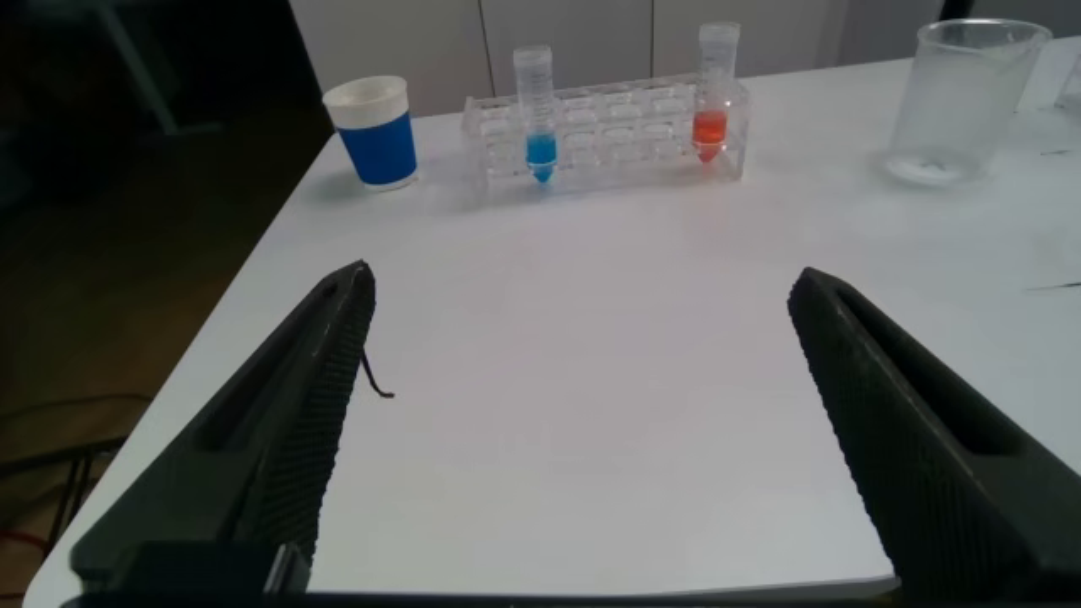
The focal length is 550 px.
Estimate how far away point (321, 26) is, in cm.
116.3
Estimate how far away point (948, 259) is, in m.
0.37
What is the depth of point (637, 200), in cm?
46.8
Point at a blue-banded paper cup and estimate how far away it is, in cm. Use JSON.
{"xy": [384, 154], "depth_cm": 51.2}
